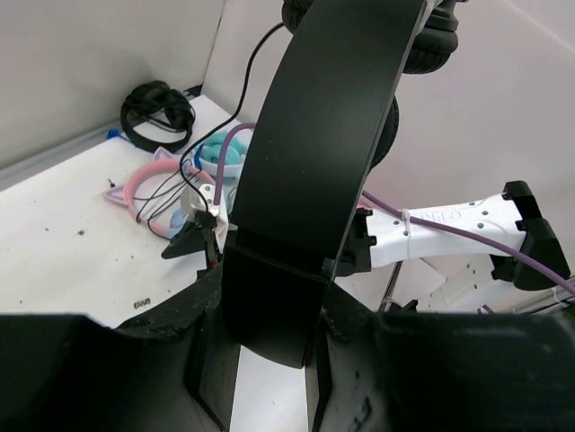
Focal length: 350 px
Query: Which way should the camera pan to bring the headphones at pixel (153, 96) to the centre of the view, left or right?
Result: left
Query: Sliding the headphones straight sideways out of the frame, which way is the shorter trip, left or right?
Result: left
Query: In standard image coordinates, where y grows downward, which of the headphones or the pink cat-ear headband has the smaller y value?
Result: the headphones
